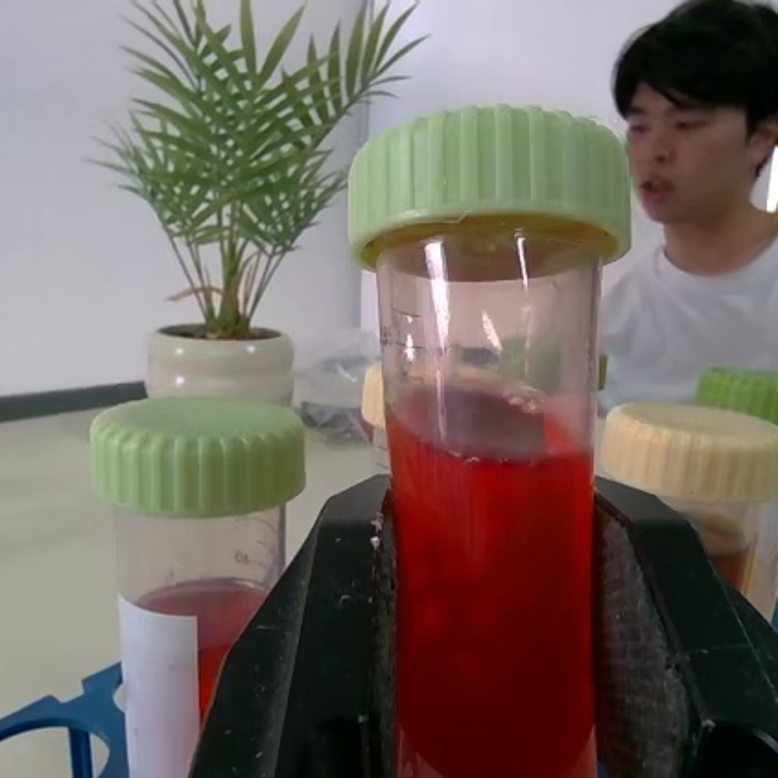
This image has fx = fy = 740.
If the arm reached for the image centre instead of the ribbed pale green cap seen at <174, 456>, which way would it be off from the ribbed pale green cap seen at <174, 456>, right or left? Right
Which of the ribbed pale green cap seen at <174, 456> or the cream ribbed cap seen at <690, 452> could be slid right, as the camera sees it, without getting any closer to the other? The cream ribbed cap
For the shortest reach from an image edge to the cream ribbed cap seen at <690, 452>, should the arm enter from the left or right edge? Right
